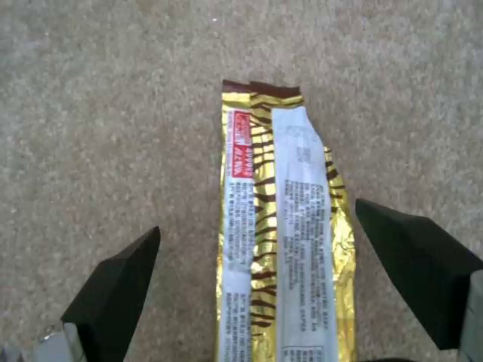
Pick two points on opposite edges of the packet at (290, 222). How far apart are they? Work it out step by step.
Actual size ~ 4.7 cm
Edges: (255, 222), (348, 222)
Size in pixels = 348 - 255 = 93 px
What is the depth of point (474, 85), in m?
0.150
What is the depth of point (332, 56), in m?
0.151
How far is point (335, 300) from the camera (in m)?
0.115
